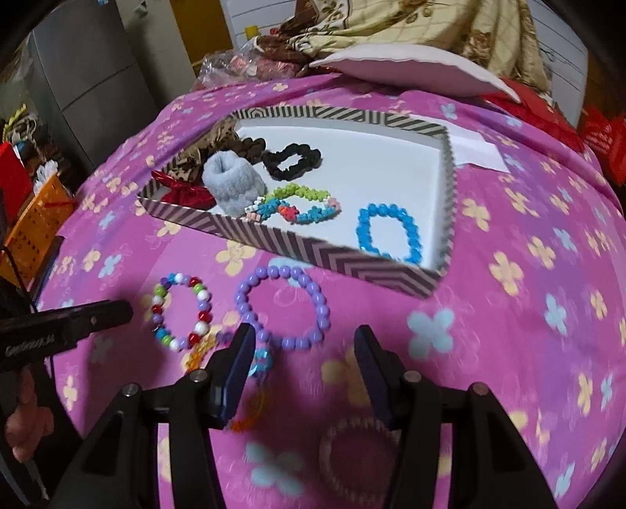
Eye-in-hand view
<question>Could you figure out which of the spot at pixel (396, 218) and the spot at pixel (272, 337) is farther away?</question>
<answer>The spot at pixel (396, 218)</answer>
<question>Estimate the camera's range to the spot at pixel (154, 351).</question>
<answer>165 mm</answer>
<question>Which sits closer to the camera, the spot at pixel (302, 238) or the spot at pixel (418, 175), in this frame?</question>
<answer>The spot at pixel (302, 238)</answer>
<question>From the camera, how far is the spot at pixel (209, 237)?</question>
<answer>224 mm</answer>
